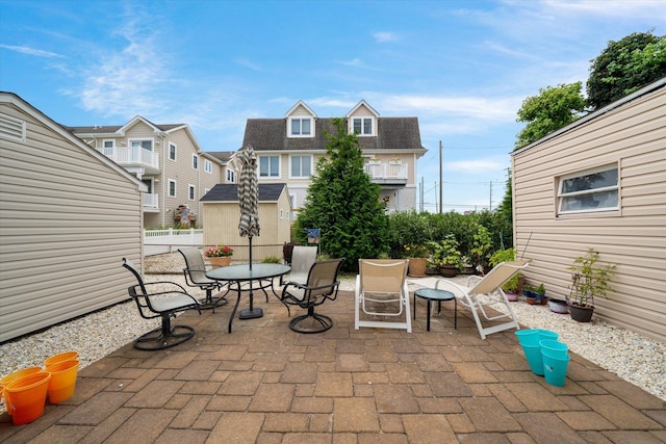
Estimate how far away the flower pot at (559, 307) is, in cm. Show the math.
Opposite edges: (547, 304), (568, 308)
Real span: about 38.3 cm
Span in the image = sqrt((568 - 547)^2 + (308 - 304)^2) = 21 px
Focal length: about 260 px
Depth = focal length * real span / span in the image = 260 * 38.3 / 21 = 474.2 cm
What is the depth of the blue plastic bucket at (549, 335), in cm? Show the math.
Opposite edges: (538, 334), (558, 335)
Real span: about 22.4 cm
Span in the image = sqrt((558 - 538)^2 + (335 - 334)^2) = 20 px
Depth = focal length * real span / span in the image = 260 * 22.4 / 20 = 291.2 cm
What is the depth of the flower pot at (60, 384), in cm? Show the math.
Opposite edges: (62, 361), (62, 403)
Real span: about 36.6 cm
Span in the image = 403 - 361 = 42 px
Depth = focal length * real span / span in the image = 260 * 36.6 / 42 = 226.6 cm
